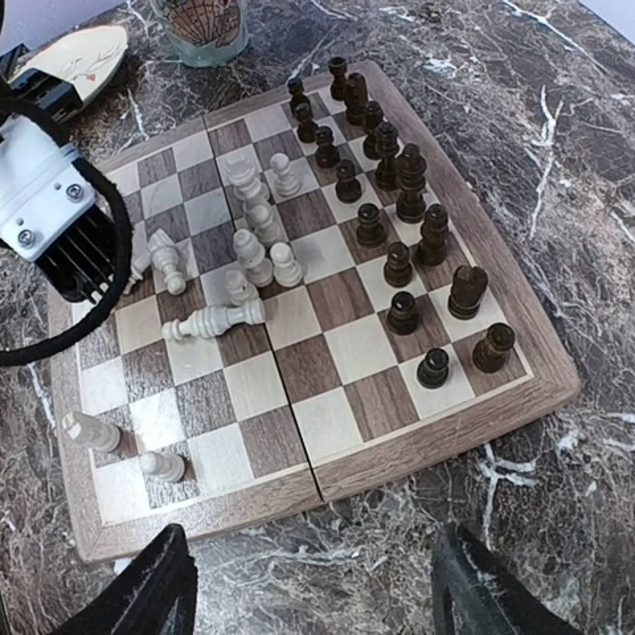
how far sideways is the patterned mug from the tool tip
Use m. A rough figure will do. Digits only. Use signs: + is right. -0.10
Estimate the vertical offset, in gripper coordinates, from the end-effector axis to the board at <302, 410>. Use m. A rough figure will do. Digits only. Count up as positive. -0.05
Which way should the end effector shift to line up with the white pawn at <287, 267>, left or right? left
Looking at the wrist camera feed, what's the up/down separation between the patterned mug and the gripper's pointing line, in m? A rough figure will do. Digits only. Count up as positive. 0.17
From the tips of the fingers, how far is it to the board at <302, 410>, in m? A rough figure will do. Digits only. 0.13
